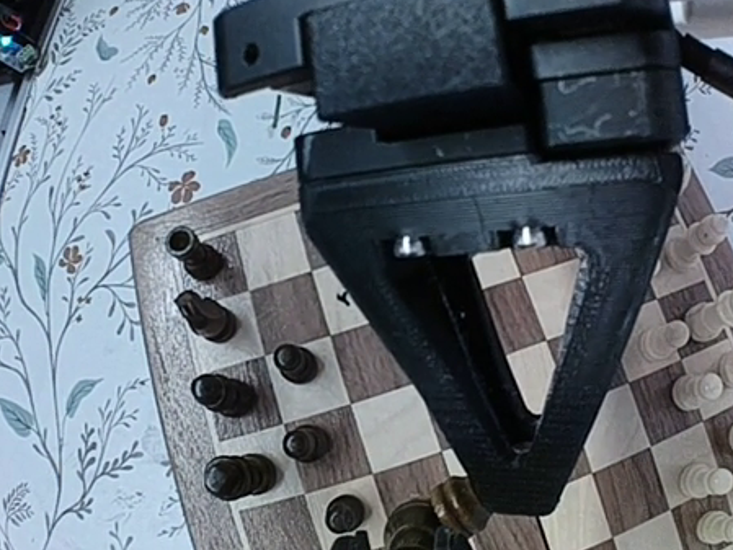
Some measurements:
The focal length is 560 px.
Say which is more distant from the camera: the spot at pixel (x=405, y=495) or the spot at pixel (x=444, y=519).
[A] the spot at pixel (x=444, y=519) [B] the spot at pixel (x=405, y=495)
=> [B] the spot at pixel (x=405, y=495)
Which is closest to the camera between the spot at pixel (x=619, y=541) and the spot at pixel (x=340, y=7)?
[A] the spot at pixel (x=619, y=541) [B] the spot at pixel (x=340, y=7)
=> [B] the spot at pixel (x=340, y=7)
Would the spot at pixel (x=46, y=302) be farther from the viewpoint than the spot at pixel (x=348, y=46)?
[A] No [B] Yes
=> [B] Yes
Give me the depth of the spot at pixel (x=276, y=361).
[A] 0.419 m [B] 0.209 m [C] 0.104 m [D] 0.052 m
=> [B] 0.209 m
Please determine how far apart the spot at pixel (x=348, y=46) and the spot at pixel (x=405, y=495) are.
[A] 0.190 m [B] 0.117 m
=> [A] 0.190 m
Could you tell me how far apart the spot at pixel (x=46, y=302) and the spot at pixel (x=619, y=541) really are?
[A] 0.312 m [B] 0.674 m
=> [A] 0.312 m
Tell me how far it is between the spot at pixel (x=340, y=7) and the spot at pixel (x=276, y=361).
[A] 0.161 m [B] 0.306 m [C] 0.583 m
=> [A] 0.161 m
